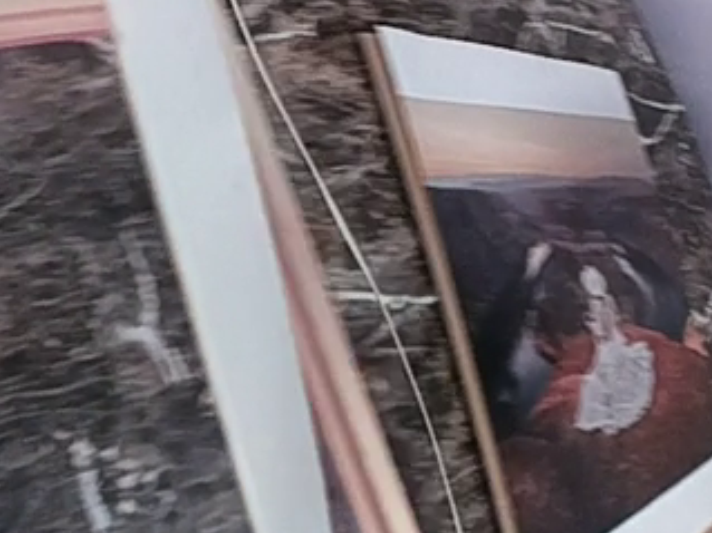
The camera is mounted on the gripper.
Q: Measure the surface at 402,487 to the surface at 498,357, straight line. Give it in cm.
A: They're about 10.5cm apart.
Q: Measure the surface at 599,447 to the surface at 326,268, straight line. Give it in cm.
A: They're about 23.2cm apart.
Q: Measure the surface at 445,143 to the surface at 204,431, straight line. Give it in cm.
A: They're about 23.9cm apart.
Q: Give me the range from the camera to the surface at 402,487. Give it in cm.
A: The surface at 402,487 sits about 37.8cm away.
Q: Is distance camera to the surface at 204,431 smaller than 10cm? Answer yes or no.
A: no
